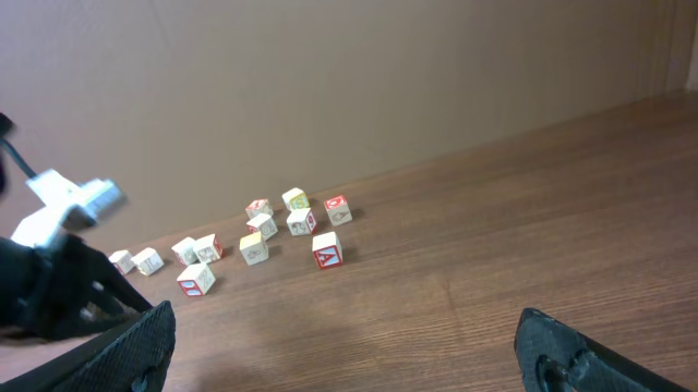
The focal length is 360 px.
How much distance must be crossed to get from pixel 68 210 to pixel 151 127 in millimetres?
349

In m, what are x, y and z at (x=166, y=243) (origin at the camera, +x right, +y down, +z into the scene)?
(-0.328, 0.089, 0.643)

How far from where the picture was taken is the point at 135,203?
647 millimetres

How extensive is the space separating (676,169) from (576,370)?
47.0 centimetres

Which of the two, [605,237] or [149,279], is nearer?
[605,237]

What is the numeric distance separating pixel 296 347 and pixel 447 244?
0.20 m

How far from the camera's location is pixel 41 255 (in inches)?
9.45

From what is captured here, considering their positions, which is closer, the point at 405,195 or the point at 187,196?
the point at 405,195

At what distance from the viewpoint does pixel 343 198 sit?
1.686 ft

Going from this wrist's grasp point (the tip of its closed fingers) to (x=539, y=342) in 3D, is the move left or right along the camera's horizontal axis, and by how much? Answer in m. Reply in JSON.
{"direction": "right", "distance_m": 0.046}

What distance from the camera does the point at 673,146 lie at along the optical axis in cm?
44.0

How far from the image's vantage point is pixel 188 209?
655mm

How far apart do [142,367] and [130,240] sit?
70.8cm

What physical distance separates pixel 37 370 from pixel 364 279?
0.34 meters

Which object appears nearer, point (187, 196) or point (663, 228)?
point (663, 228)

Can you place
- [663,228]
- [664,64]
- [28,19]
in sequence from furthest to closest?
1. [664,64]
2. [28,19]
3. [663,228]

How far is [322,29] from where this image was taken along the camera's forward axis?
0.53m

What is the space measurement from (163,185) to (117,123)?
0.12 meters

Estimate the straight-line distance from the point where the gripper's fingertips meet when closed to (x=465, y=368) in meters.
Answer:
0.22

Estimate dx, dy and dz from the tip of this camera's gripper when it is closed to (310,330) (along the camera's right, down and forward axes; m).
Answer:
(-0.035, 0.099, 0.253)

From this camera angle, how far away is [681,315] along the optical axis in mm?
255

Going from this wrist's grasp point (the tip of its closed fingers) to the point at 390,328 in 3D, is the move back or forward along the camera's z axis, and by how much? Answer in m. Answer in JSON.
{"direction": "forward", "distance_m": 0.227}

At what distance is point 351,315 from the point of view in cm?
35.0

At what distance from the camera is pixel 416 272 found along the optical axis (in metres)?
0.38

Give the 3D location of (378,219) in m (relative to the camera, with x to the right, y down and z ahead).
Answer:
(0.046, 0.034, 0.494)

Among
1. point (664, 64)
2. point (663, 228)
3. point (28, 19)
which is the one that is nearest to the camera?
point (663, 228)

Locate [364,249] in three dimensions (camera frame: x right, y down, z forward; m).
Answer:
(0.024, 0.068, 0.440)
